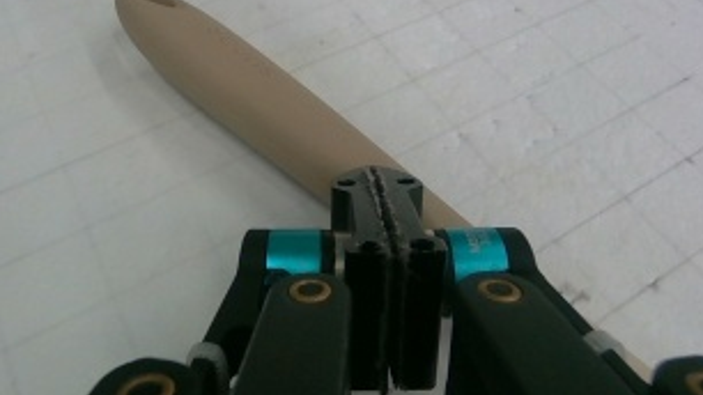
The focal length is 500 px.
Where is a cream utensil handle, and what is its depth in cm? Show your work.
Position in the image: (221, 72)
Edge pixels: (226, 125), (272, 65)
Size in the image = sqrt((272 - 226)^2 + (125 - 65)^2) = 76 px
Physical size: about 1.8 cm
Distance from the camera = focal length * physical size / size in the image = 500 * 1.8 / 76 = 11.8 cm
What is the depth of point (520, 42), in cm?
15.3
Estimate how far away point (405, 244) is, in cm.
7.2
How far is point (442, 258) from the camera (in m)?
0.07
